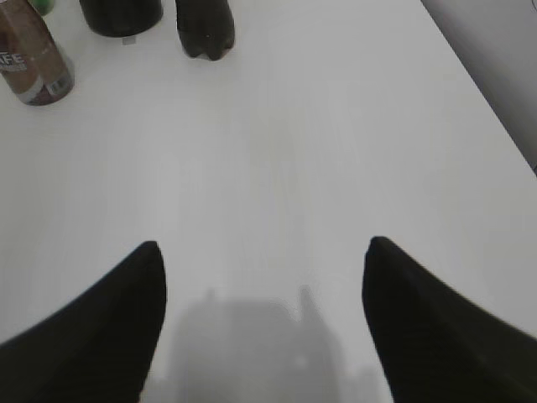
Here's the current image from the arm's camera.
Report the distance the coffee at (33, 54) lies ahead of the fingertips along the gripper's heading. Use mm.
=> Close to 263 millimeters.
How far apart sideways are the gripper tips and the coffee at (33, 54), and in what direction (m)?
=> Just about 0.187 meters to the left.
